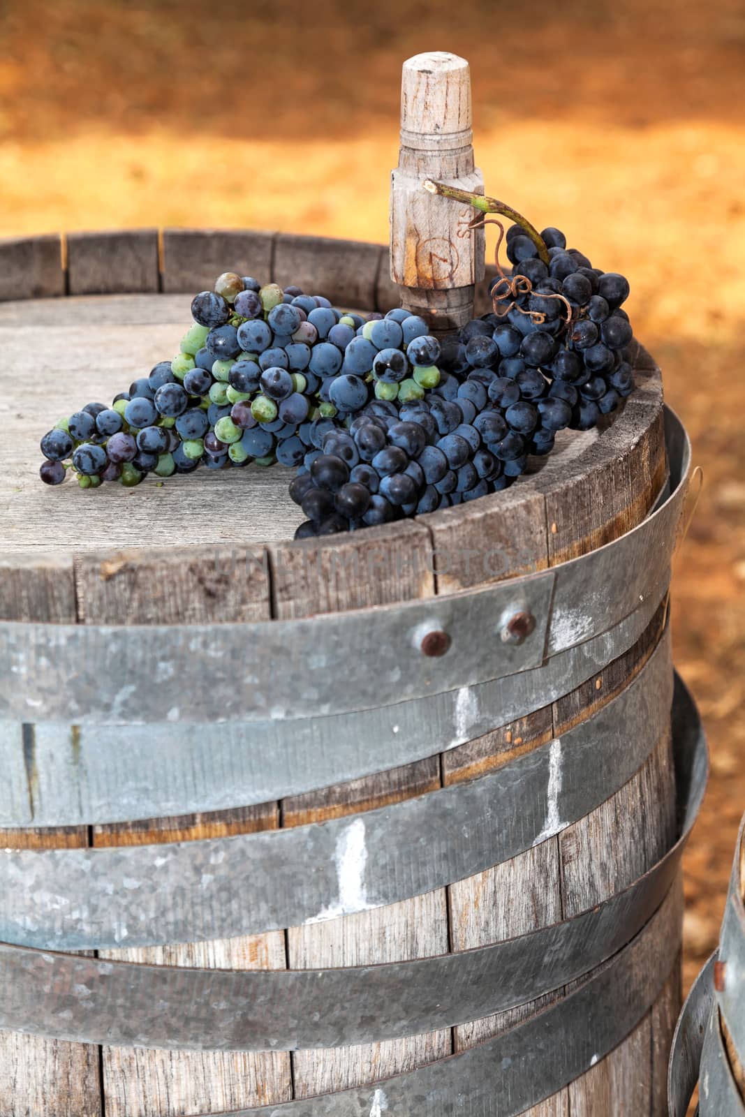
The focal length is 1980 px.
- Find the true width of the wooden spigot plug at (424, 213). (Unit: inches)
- 2.2 in, roughly.
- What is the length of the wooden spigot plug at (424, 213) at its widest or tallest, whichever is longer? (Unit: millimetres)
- Looks like 169 mm.
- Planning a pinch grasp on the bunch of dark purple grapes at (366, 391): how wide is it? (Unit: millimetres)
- About 122 mm across.
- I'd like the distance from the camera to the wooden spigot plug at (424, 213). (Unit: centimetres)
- 118.9 cm from the camera.
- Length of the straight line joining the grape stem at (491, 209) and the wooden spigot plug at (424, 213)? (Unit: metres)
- 0.048 m
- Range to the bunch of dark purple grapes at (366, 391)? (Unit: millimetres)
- It's roughly 1153 mm from the lens.
